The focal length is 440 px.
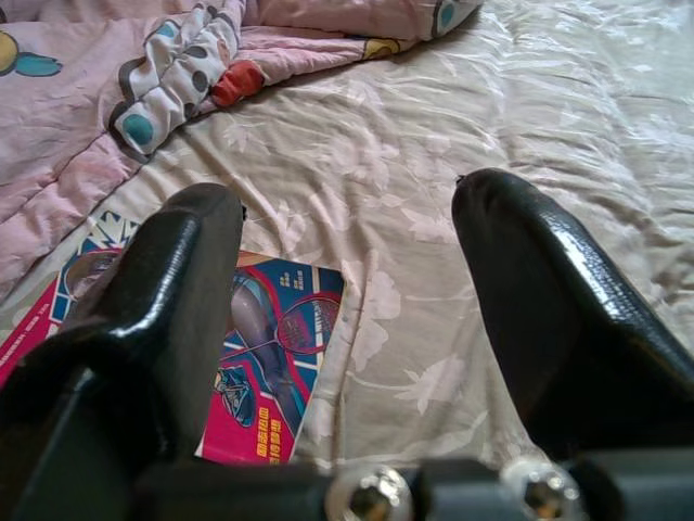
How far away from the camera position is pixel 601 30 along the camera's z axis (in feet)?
2.211

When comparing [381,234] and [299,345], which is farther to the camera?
[381,234]

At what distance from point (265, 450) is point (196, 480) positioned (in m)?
0.239

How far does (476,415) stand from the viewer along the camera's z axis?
11.64 inches

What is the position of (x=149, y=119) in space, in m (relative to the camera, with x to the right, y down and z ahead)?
(-0.188, -0.133, 0.419)

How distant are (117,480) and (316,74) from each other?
0.544 m

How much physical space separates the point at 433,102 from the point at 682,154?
11.38 inches

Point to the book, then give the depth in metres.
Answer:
(260, 357), 0.298 metres

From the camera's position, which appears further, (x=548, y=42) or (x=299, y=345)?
(x=548, y=42)

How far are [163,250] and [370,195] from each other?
362 mm

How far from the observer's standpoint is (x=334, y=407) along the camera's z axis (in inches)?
11.46

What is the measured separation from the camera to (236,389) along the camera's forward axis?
285 millimetres

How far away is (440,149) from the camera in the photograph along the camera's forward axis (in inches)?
18.48

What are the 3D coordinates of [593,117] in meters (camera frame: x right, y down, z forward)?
(0.306, -0.171, 0.526)

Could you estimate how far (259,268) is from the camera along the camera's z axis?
33.7cm

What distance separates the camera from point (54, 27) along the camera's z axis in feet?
1.489

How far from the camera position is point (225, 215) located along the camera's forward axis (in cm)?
8.5

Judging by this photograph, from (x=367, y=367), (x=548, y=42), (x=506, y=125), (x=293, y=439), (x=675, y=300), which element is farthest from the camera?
(x=548, y=42)
